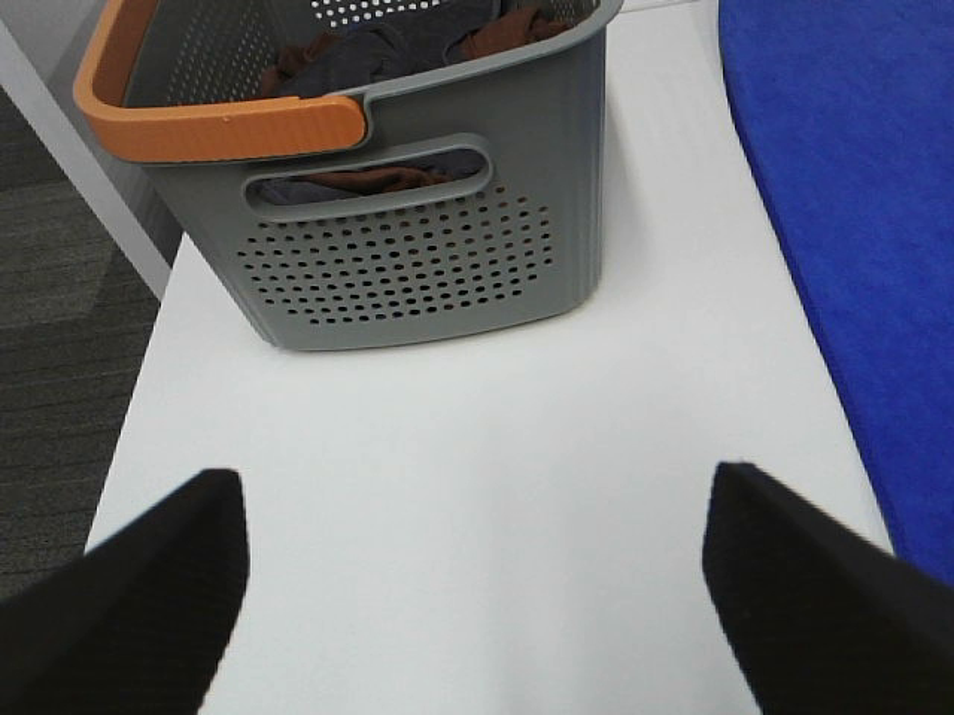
Question: Tell me which way, left or right, the TCP should go for the grey basket at <495, 249>.
Answer: Right.

Question: What is the remaining forward travel for the fingers to reach the grey basket at <495, 249>?
Answer: Approximately 288 millimetres.

